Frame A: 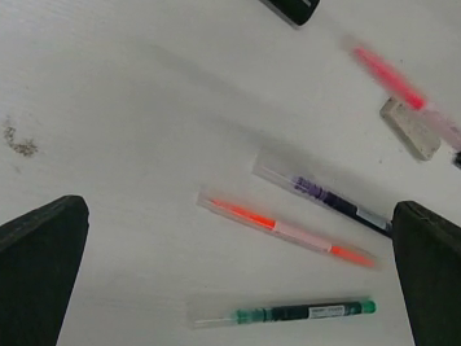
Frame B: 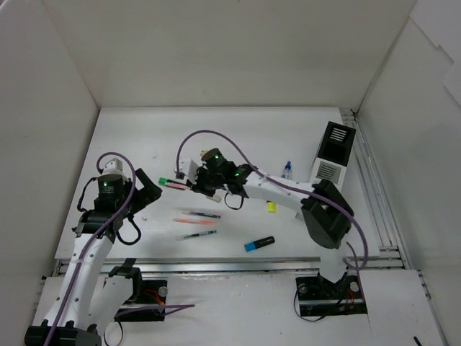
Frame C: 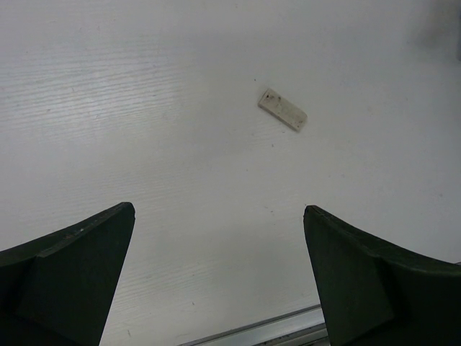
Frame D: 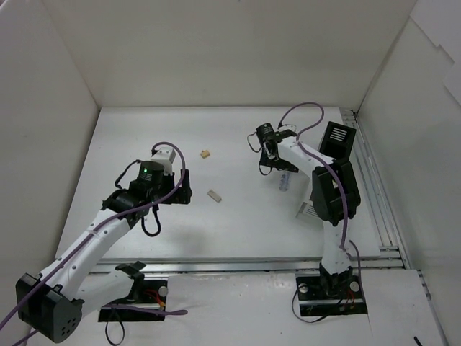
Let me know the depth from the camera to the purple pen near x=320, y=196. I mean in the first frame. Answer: approx. 13.2 inches
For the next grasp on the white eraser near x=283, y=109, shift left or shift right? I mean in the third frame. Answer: right
